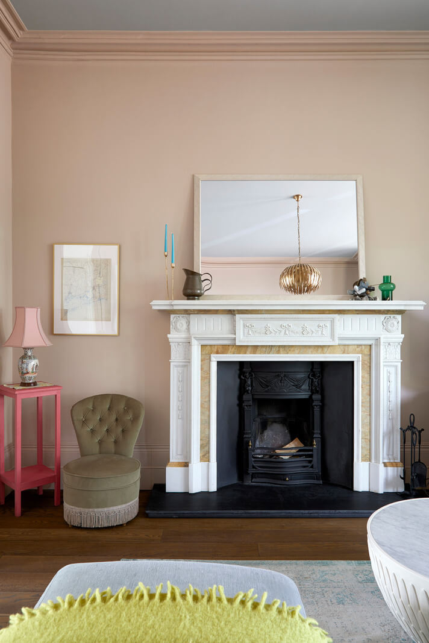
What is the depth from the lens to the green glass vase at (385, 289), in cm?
310.2
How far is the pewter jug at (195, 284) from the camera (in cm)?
308.2
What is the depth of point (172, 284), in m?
3.268
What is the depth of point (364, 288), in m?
3.109
